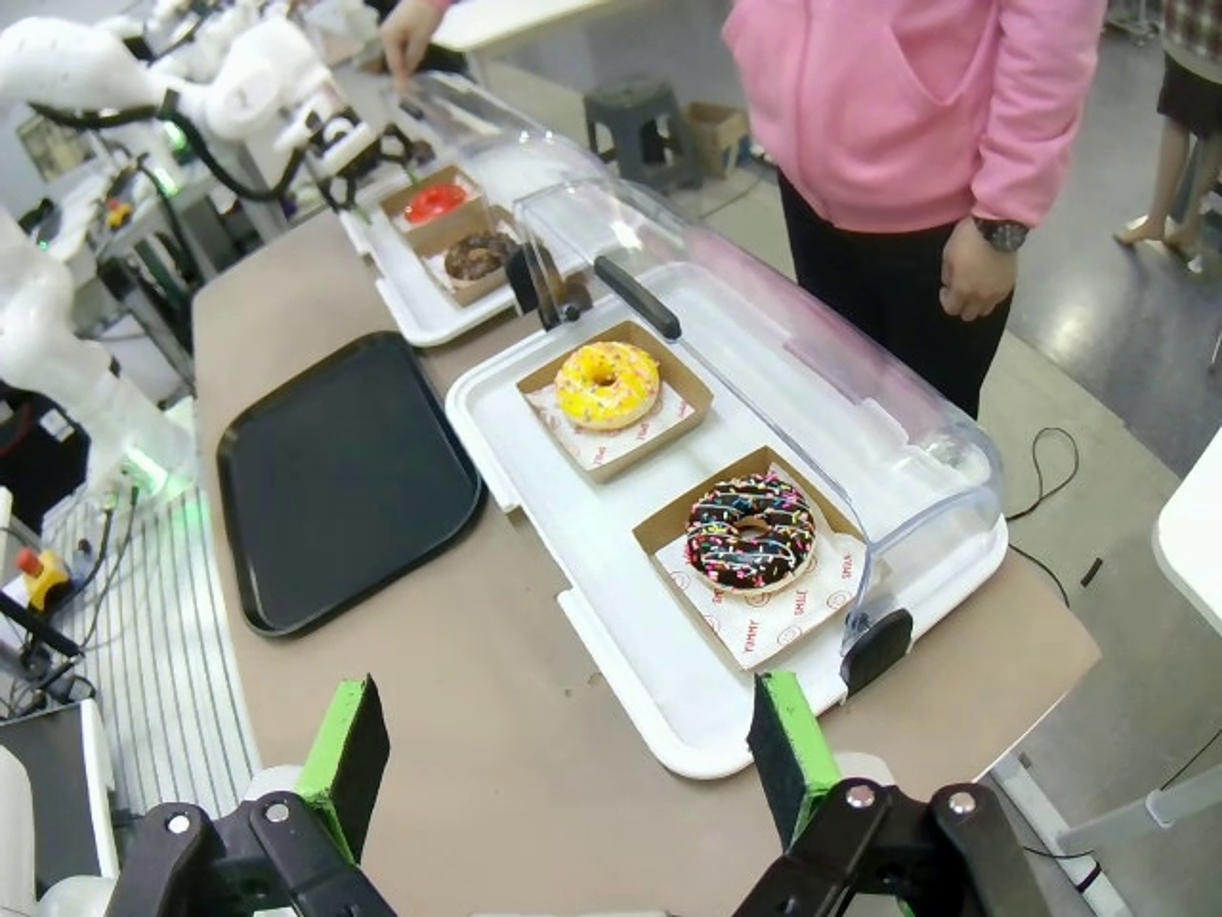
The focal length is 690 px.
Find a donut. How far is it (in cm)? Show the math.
Position in the image: (753, 524)
Edges: (686, 533), (814, 533)
Size in pixels = 814 - 686 = 128 px
Physical size ≈ 9.2 cm
Depth = focal length × physical size / size in pixels = 690 × 9.2 / 128 = 49.6 cm
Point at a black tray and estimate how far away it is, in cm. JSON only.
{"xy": [350, 482], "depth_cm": 66.2}
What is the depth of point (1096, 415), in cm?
149.0
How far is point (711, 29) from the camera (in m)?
3.168
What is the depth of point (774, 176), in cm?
232.9
